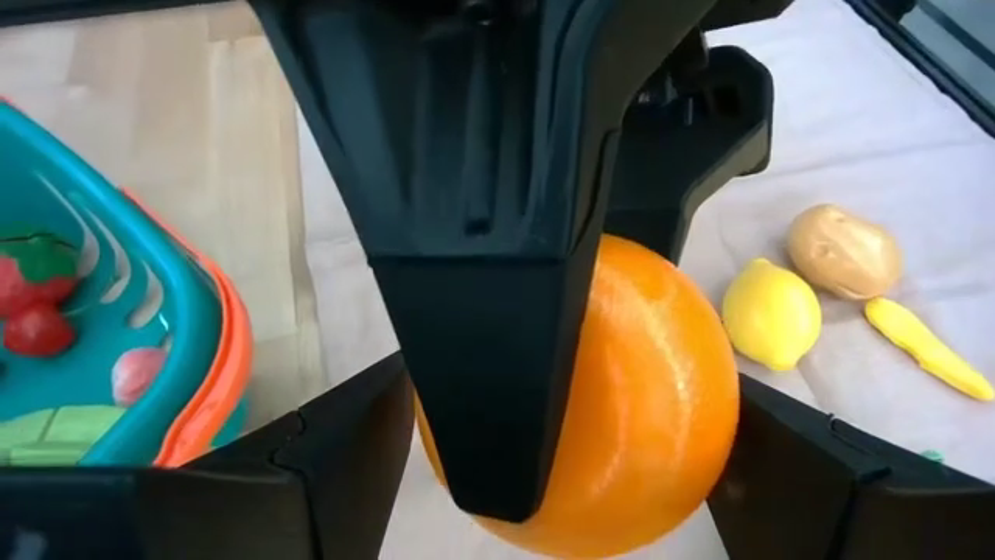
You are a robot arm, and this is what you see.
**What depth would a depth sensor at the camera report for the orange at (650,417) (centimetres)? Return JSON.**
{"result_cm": 6.8}

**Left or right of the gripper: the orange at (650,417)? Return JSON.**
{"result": "right"}

